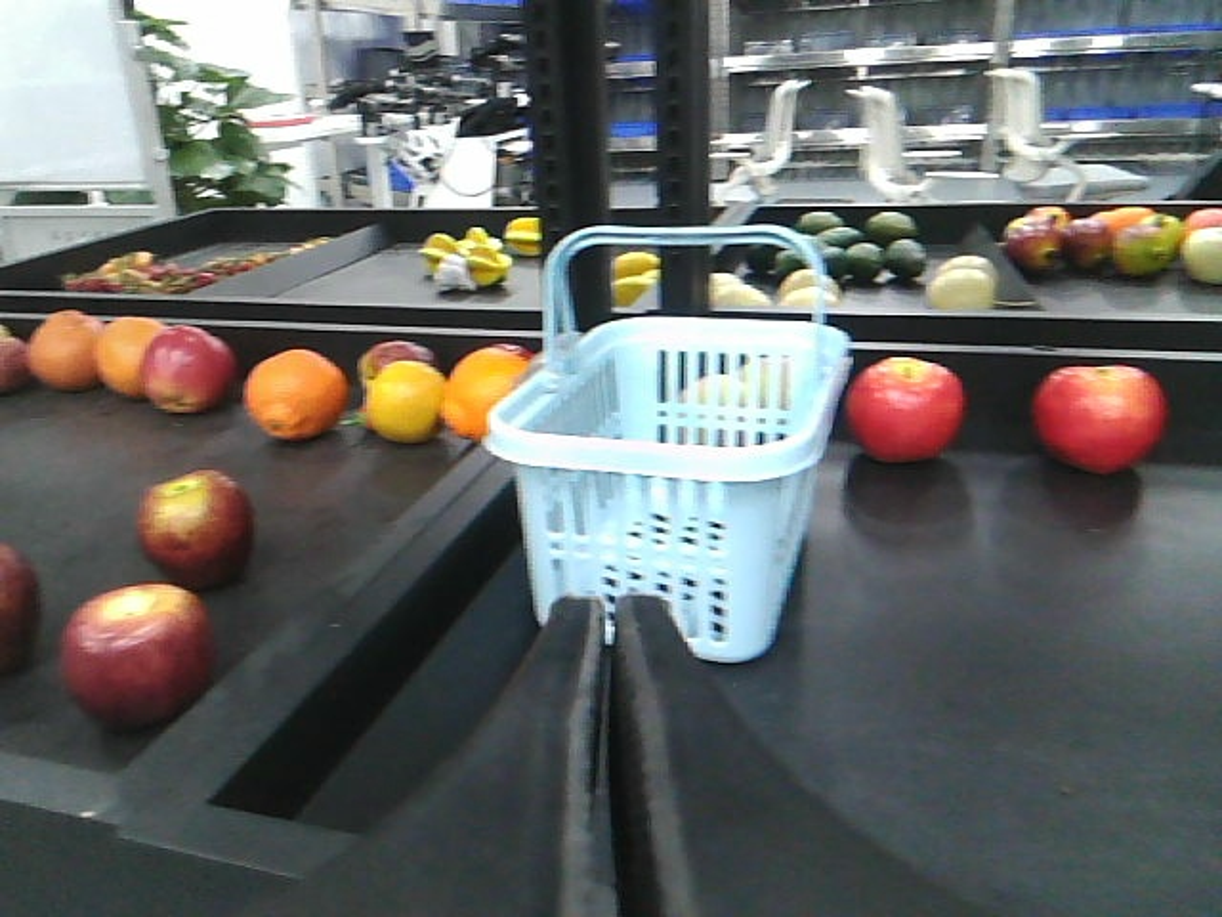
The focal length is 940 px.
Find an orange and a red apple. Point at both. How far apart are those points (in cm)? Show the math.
Orange: at (294, 392), depth ≈ 93.4 cm
Red apple: at (905, 402), depth ≈ 79.5 cm
Difference in the image plane ≈ 55.9 cm
Depth difference = 93.4 - 79.5 = 13.9 cm
Distance = √(difference in the image plane² + depth difference²) = √(55.9² + 13.9²) = 57.6 cm
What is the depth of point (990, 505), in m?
0.754
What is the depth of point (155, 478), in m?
0.897
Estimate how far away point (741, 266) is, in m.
1.534
